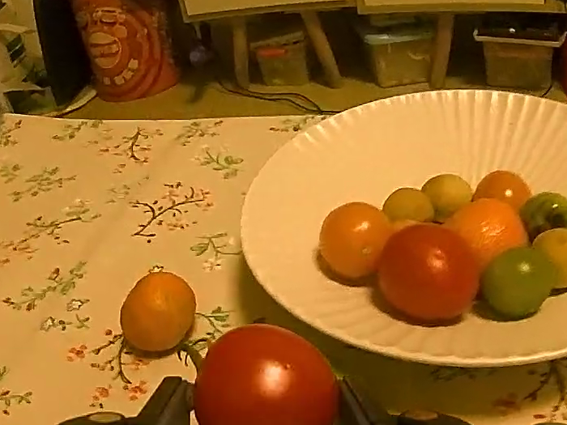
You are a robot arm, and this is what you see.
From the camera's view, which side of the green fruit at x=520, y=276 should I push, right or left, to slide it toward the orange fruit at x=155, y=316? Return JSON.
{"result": "right"}
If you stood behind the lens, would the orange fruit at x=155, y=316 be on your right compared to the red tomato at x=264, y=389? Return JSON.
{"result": "no"}
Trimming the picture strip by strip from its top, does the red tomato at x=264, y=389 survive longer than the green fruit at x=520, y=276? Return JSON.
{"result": "yes"}
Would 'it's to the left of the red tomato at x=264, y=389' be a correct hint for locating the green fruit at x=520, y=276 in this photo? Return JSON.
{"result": "no"}
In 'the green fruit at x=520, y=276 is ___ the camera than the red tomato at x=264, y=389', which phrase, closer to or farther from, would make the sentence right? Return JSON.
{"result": "farther from"}
